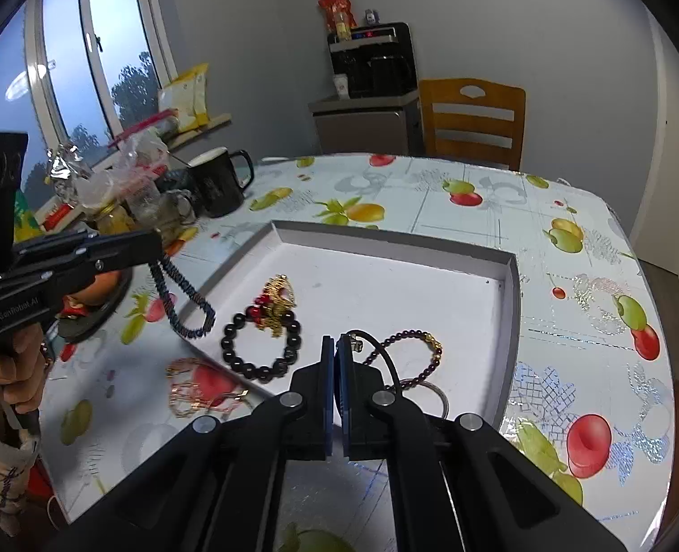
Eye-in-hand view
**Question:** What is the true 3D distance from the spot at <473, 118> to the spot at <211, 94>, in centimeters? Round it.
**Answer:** 105

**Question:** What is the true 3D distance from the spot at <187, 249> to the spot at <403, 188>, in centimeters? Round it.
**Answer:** 38

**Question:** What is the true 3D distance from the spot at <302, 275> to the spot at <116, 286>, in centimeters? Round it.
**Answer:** 32

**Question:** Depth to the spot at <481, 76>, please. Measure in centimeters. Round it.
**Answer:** 85

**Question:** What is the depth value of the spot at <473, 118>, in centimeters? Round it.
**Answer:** 83

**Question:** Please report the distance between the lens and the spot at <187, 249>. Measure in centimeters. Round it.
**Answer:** 42

